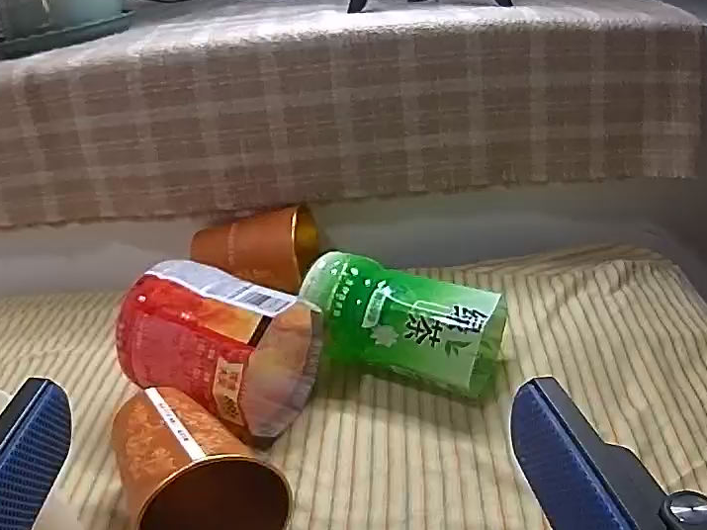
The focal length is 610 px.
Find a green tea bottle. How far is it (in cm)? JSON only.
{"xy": [402, 326], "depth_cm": 32.9}
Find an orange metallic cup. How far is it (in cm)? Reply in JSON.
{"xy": [200, 494], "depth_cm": 27.2}
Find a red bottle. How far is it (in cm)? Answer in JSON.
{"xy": [215, 341], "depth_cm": 30.0}
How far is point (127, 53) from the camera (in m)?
0.42
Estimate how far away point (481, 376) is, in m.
0.32
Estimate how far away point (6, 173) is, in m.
0.46
